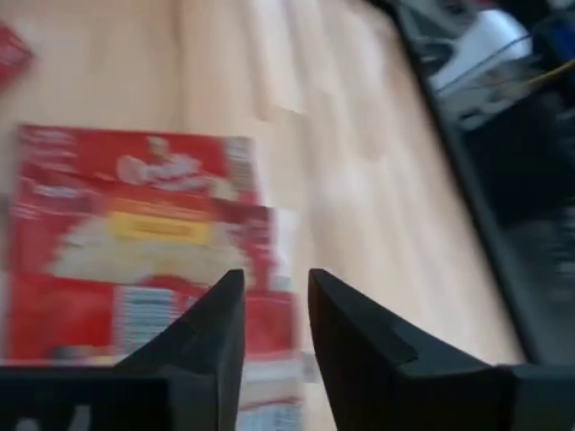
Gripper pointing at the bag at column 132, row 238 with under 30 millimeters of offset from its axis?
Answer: Nope.
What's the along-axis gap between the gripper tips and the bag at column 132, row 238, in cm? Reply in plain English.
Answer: The bag at column 132, row 238 lies ahead of the gripper tips, along the gripper axis, by 9.9 centimeters.
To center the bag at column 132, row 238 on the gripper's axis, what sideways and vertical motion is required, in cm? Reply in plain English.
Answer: The sideways and vertical offset from the gripper's axis to the bag at column 132, row 238 is 7.2 centimeters to the left and 3.1 centimeters down.
